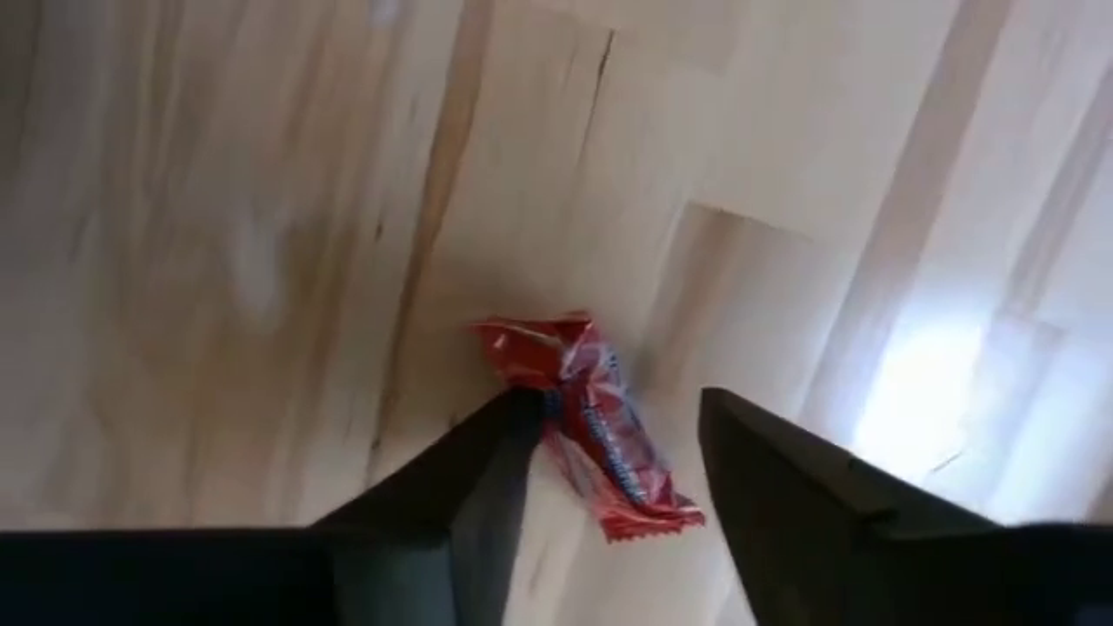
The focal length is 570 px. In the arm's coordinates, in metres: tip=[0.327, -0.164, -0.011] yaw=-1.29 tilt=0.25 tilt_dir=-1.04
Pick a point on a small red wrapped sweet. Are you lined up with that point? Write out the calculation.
Small red wrapped sweet: at (588, 442)
Going straight down, the gripper lands at: (620, 411)
Error right in the picture ≈ -0.008 m
Error up in the picture ≈ -0.003 m
Picture right, in the arm's axes = (cos(yaw), sin(yaw)) = (cos(-1.29), sin(-1.29)) = (0.277, -0.961)
Picture up, in the arm's axes = (-sin(yaw), cos(yaw)) = (0.961, 0.277)
Move = error right * picture right + error up * picture up = -0.008 * (0.277, -0.961) + (-0.003) * (0.961, 0.277) = (-0.005, 0.007) m
New position = tip + move = (0.327, -0.164) + (-0.005, 0.007) = (0.322, -0.157) m
Length of the move = sqrt((-0.005)^2 + 0.007^2) = 0.009 m
Lined up (within 0.02 m)? 0.009 < 0.02, so yes
